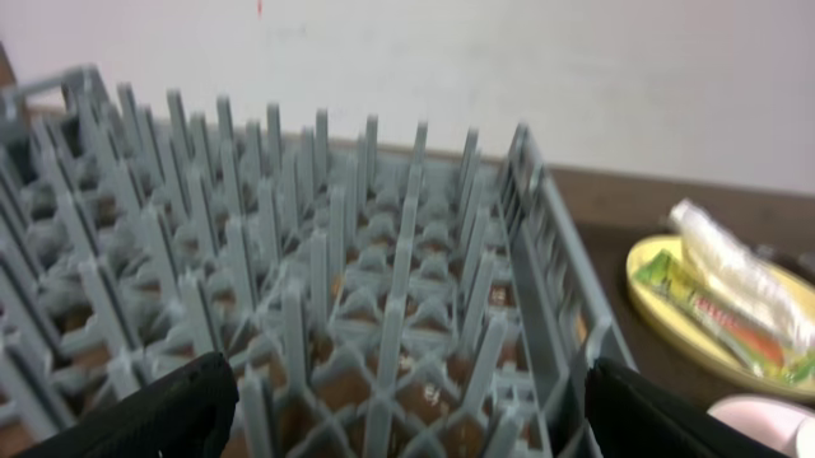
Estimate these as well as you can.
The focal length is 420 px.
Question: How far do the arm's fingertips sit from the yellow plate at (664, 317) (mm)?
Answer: ~335 mm

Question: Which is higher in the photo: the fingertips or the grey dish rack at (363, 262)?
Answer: The grey dish rack at (363, 262)

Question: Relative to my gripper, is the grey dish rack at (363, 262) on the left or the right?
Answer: Left

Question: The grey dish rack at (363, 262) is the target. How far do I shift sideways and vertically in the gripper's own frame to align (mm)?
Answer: Left by 41 mm, then down by 111 mm

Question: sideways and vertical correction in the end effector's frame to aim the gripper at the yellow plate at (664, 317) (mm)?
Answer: Right by 215 mm, then down by 148 mm

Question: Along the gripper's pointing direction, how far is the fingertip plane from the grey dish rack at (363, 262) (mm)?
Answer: ~239 mm

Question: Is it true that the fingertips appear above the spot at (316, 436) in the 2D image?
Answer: Yes

